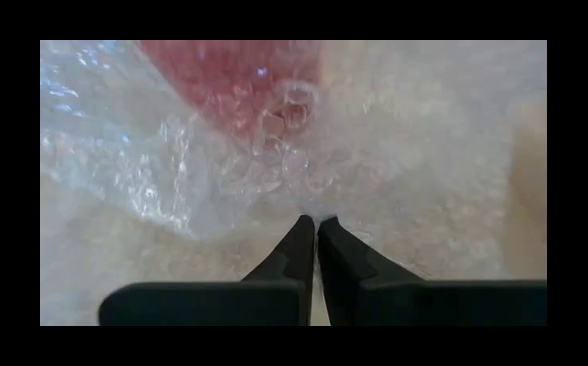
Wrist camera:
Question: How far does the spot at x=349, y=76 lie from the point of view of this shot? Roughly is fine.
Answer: around 20 centimeters

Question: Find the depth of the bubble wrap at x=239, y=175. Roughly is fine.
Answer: around 18 centimeters

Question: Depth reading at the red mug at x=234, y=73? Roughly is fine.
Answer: around 21 centimeters

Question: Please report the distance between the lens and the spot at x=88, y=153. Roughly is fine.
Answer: around 20 centimeters

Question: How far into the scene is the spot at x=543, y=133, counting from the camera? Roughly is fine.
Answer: around 18 centimeters

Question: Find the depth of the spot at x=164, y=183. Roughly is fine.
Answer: around 19 centimeters

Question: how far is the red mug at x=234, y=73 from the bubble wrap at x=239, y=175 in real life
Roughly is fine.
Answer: around 9 centimeters

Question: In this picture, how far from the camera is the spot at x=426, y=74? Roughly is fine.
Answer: around 20 centimeters

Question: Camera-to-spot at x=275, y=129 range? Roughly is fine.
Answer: around 19 centimeters

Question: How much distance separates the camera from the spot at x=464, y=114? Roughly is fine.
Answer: around 19 centimeters

